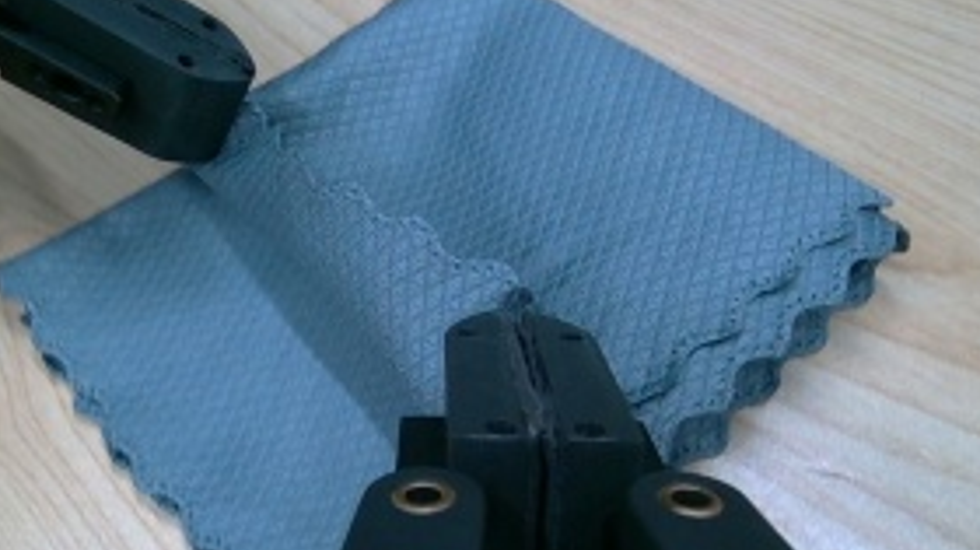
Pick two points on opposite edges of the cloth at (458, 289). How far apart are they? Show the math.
Real size ≈ 12.2 cm
Endpoints: (155, 496), (728, 106)
Apparent size = sqrt((728 - 155)^2 + (496 - 106)^2) = 693 px
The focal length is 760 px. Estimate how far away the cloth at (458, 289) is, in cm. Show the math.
Depth = focal length * real size / apparent size = 760 * 12.2 / 693 = 13.4 cm
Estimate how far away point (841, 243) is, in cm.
11.1
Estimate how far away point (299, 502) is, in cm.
11.5
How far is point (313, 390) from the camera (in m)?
0.130
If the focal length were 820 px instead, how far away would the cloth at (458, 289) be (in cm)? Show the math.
Depth = focal length * real size / apparent size = 820 * 12.2 / 693 = 14.4 cm
